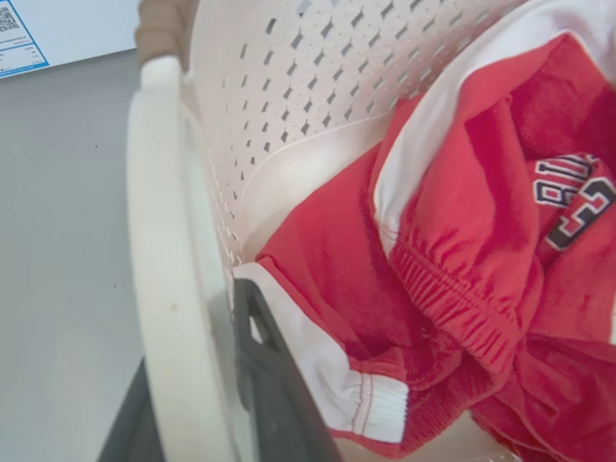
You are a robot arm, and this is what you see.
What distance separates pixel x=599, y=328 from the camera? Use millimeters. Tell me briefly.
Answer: The camera is 170 mm from pixel x=599, y=328.
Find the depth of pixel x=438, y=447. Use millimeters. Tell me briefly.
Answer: Maybe 207 mm.
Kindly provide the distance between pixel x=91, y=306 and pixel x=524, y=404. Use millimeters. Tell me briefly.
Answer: My estimate is 208 mm.
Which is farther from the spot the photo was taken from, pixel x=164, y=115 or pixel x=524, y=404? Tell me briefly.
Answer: Pixel x=524, y=404, I'd say.
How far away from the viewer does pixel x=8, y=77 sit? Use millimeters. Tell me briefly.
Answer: 196 mm from the camera.
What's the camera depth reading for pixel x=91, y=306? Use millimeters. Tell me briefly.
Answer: It's about 193 mm away.
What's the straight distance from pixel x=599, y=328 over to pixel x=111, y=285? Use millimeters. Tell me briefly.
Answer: Around 210 mm.
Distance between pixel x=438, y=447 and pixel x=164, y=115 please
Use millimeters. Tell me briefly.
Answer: Around 206 mm.
